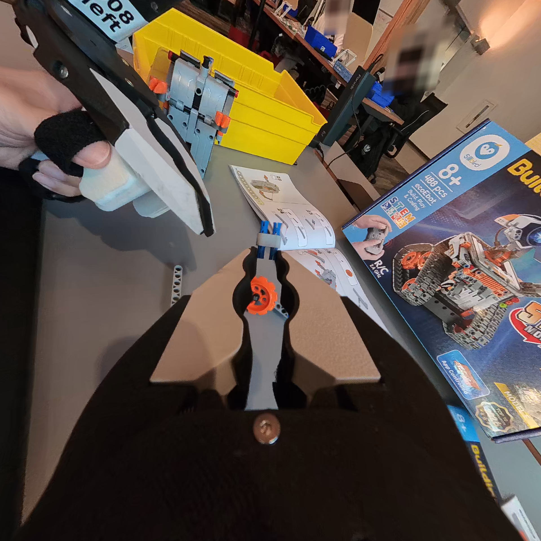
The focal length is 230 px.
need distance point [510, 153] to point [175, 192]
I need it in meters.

0.384 m

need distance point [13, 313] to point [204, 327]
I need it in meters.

0.148 m

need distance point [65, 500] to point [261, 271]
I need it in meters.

0.239 m

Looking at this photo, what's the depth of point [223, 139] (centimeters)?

39.0 cm

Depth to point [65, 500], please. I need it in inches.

1.7 in

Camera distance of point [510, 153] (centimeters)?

27.3 cm

